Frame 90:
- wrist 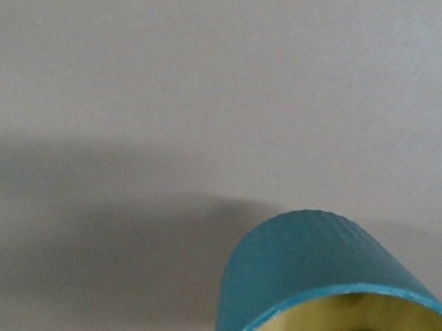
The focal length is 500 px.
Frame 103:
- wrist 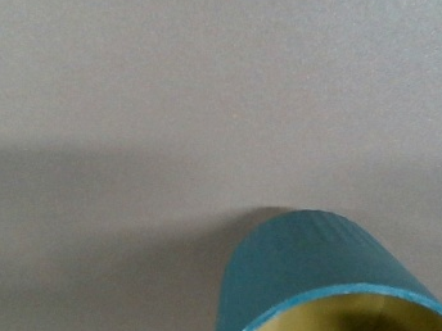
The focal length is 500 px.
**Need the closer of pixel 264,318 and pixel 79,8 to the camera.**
pixel 264,318

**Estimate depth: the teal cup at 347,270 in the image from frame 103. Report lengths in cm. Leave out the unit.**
14

